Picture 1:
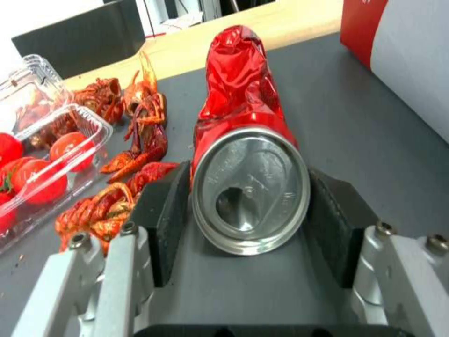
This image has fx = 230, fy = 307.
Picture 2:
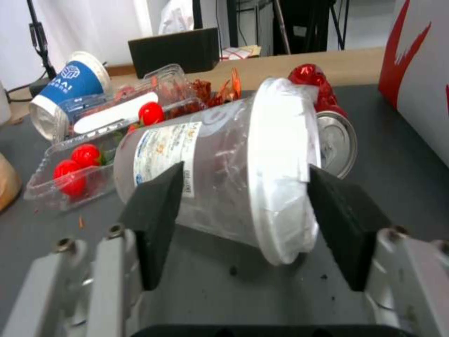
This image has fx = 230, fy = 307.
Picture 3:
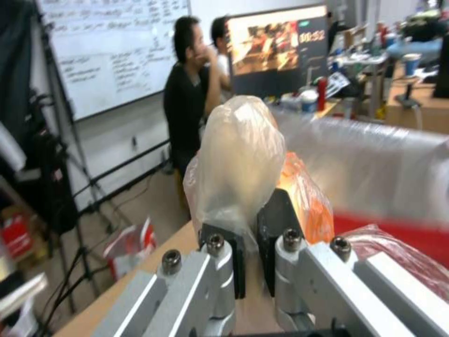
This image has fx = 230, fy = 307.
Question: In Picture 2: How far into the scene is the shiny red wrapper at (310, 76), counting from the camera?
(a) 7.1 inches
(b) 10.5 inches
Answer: (b)

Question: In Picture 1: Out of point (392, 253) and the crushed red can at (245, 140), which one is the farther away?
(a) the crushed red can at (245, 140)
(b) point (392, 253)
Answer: (a)

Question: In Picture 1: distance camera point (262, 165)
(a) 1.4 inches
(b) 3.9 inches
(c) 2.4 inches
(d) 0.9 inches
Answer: (b)

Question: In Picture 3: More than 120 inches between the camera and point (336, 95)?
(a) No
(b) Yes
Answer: (a)

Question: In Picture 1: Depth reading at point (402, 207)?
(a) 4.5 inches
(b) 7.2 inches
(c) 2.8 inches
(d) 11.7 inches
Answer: (a)

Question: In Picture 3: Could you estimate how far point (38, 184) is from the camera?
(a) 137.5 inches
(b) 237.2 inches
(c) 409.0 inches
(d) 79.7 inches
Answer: (d)

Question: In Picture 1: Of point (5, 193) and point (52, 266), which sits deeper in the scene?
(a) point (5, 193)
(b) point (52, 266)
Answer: (a)

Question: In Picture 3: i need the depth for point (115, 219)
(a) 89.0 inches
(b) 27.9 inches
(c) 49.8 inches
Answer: (a)

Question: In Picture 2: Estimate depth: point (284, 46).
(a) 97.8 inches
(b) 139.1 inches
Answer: (a)

